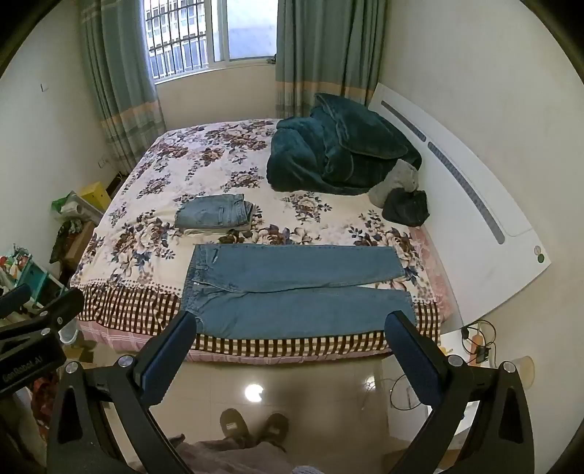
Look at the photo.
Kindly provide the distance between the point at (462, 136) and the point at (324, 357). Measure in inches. 43.6 inches.
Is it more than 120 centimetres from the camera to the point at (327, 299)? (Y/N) N.
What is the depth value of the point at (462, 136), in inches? 27.9 inches.
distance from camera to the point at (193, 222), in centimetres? 85.1 centimetres.
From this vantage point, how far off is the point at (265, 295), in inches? 29.3 inches.
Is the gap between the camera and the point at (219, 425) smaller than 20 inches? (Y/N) N.
